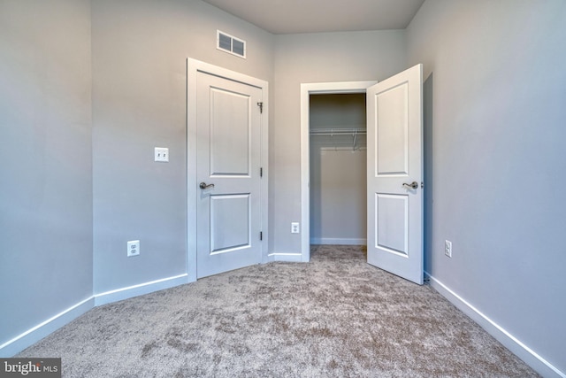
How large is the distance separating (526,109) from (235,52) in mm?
2329

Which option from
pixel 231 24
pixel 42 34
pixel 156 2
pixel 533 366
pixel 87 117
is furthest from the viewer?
pixel 231 24

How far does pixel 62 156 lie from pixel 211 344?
57.8 inches

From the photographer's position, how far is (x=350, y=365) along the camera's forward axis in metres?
1.18

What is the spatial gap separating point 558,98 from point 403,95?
1270 mm

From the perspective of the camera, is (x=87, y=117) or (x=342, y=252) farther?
(x=342, y=252)

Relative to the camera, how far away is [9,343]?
1.23 metres

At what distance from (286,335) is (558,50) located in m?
1.92

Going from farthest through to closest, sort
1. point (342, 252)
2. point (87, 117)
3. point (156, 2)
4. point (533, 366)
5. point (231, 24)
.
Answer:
1. point (342, 252)
2. point (231, 24)
3. point (156, 2)
4. point (87, 117)
5. point (533, 366)

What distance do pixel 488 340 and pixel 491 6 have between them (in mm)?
1955

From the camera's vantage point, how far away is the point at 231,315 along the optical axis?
1.63m

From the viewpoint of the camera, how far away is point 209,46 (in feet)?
7.52

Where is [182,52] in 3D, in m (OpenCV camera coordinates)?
(-0.88, -1.20, 2.14)

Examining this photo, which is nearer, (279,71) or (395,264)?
(395,264)

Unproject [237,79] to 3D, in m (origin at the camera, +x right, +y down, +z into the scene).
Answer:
(-0.46, -1.11, 2.46)

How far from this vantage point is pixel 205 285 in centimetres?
212

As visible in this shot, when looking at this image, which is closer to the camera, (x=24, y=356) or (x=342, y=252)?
(x=24, y=356)

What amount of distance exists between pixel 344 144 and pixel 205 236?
7.78ft

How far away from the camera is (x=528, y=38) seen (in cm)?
122

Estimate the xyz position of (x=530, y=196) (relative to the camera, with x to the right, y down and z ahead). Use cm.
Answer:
(123, 4, 121)

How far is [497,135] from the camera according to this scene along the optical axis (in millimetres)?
1412

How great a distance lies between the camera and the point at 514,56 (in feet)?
4.26

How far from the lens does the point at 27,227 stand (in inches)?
52.4
